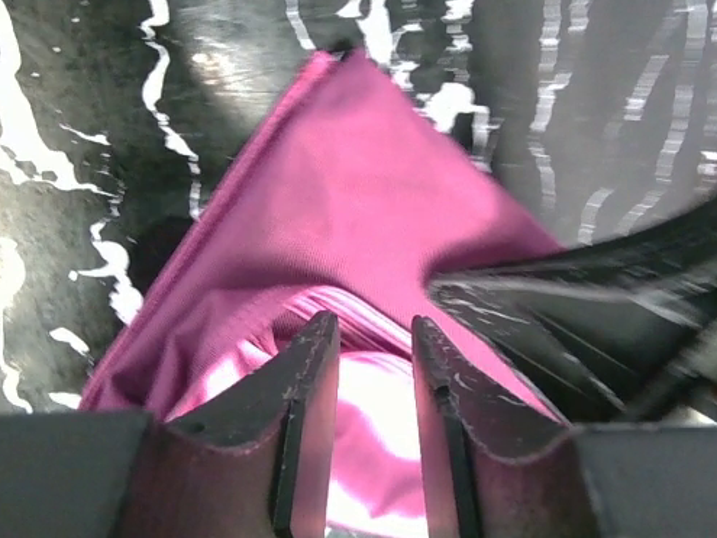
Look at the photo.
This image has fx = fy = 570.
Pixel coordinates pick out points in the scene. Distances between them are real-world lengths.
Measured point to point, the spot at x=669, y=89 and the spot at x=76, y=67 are twenty-two centimetres apart.
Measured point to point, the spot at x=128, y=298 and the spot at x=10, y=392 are four centimetres apart.
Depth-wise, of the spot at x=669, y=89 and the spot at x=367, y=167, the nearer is the spot at x=367, y=167.
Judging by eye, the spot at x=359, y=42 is seventeen centimetres from the camera.
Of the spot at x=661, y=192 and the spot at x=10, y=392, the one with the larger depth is the spot at x=661, y=192.
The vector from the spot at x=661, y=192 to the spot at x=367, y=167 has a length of sixteen centimetres.
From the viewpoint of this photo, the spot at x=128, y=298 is eighteen centimetres away.
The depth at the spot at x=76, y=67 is fourteen centimetres.
